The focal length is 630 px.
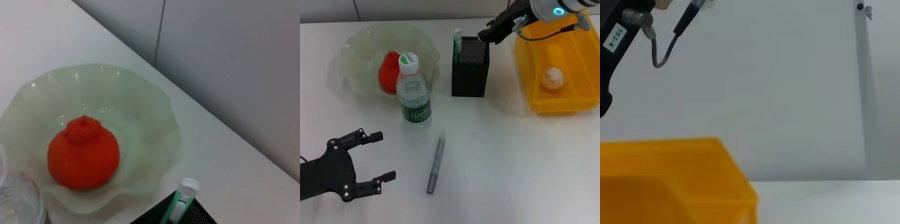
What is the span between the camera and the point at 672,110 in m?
0.918

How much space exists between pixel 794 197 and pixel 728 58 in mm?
220

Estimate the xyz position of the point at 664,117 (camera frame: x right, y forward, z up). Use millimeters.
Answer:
(-125, 921, -9)

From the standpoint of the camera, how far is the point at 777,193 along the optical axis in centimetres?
82.5

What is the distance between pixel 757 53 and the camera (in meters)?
0.881

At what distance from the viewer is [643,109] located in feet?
3.034

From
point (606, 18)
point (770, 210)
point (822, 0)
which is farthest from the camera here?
point (822, 0)

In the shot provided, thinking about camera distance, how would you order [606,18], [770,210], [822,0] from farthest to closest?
[822,0] > [770,210] > [606,18]

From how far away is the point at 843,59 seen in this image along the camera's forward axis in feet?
2.828

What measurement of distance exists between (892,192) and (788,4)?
10.97 inches

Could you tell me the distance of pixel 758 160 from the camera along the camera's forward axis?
90.8 centimetres

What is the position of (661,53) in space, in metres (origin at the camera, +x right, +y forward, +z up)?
(-0.127, 0.907, 0.085)

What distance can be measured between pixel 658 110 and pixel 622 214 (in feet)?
1.438

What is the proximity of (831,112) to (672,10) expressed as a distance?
0.264 meters

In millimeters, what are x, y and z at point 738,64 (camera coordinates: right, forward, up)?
(-16, 888, 66)

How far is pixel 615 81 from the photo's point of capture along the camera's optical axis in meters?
0.926

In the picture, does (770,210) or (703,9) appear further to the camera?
(703,9)

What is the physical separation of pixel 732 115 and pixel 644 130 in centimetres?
13.6

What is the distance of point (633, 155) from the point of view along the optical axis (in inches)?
24.18

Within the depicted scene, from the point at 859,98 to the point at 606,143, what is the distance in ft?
1.249

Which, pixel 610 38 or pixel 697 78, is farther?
pixel 697 78

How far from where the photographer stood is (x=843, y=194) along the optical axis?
2.606 ft

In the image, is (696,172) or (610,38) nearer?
(610,38)
